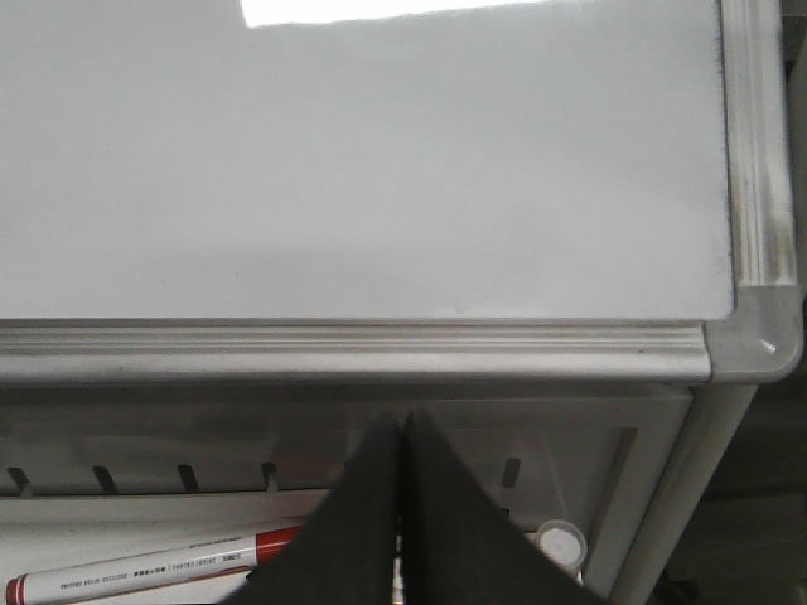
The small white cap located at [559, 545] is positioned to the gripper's right.
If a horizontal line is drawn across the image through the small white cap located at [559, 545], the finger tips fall above it.
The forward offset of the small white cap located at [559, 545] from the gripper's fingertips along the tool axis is 3 inches.
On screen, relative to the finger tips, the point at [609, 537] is lower.
